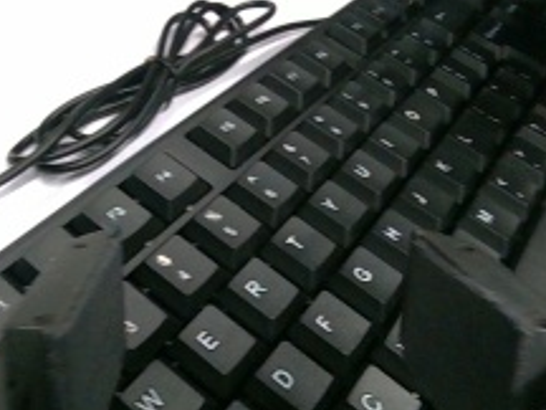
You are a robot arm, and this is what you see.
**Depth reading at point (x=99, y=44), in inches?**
8.6

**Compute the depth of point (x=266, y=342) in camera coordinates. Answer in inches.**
5.2

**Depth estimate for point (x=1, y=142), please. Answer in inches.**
6.9

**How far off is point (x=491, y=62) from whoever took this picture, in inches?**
9.3

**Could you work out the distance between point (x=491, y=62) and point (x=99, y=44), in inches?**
6.3

